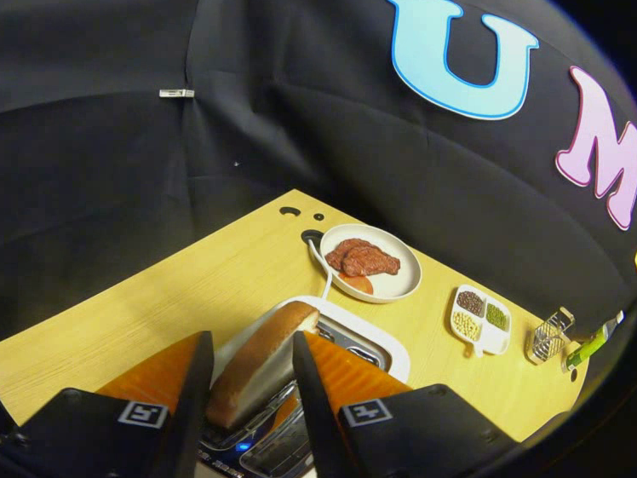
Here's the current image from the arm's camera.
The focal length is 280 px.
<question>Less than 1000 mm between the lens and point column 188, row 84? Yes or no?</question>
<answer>Yes</answer>
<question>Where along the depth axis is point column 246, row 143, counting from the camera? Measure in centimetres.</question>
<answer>Roughly 72.3 cm</answer>
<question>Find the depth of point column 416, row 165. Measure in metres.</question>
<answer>Roughly 0.589 m</answer>
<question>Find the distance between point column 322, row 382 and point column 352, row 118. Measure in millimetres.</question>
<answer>Roughly 634 mm</answer>
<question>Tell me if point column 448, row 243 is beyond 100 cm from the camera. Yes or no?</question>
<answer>No</answer>
